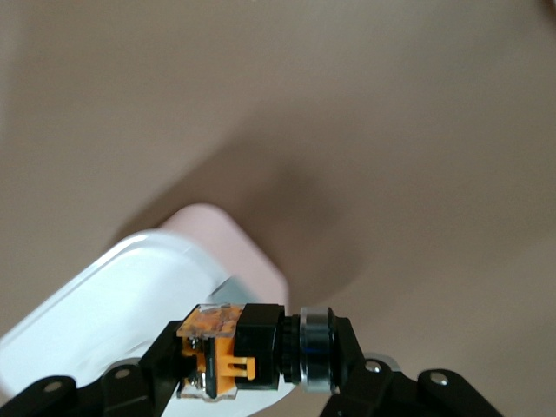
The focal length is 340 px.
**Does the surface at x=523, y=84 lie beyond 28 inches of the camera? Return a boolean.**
false

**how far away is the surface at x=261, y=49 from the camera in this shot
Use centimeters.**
36.1 centimeters

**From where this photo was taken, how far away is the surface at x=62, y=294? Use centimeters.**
33.0 centimeters

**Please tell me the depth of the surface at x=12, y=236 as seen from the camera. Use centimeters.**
49.7 centimeters

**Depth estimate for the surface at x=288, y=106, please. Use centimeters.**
38.3 centimeters

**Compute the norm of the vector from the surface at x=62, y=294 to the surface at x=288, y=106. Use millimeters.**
307 millimeters

